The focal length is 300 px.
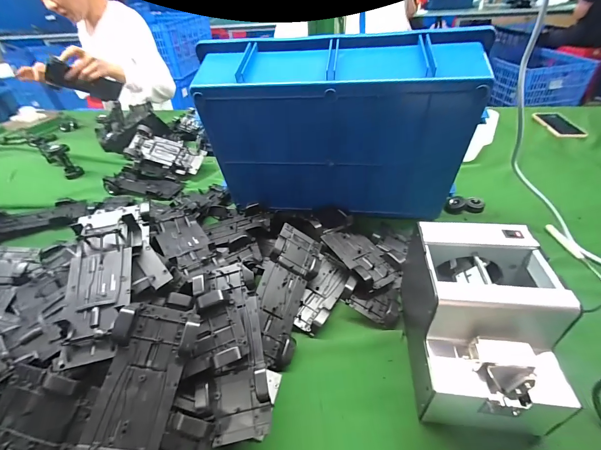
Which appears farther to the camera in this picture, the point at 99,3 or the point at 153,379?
the point at 99,3

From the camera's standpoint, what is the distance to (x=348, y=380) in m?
0.366

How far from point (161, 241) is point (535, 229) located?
66.7cm

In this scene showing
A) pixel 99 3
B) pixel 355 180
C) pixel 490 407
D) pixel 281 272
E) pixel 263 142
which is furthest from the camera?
pixel 99 3

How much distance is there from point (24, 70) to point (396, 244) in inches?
61.19

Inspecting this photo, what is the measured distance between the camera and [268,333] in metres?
0.395

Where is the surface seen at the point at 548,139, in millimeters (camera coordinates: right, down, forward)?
(705, -243, 850)

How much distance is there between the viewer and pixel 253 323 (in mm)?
358

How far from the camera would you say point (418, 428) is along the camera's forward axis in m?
0.324

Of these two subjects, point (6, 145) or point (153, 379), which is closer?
point (153, 379)

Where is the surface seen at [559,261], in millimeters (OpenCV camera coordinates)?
(450, 64, 521)

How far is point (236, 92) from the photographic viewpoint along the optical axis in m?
0.456

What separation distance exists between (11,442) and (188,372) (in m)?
0.153

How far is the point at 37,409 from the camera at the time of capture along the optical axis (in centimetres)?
28.2

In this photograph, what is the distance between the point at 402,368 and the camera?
1.211 feet

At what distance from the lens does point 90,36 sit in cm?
118.4

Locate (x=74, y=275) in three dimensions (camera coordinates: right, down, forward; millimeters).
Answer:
(-265, 59, 352)

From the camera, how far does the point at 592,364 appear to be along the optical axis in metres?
0.475

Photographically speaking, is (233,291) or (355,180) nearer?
(233,291)

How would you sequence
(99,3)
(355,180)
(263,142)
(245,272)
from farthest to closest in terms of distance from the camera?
(99,3)
(355,180)
(263,142)
(245,272)

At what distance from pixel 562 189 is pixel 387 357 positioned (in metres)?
0.579

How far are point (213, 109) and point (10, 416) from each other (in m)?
0.423

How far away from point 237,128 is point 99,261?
0.281m
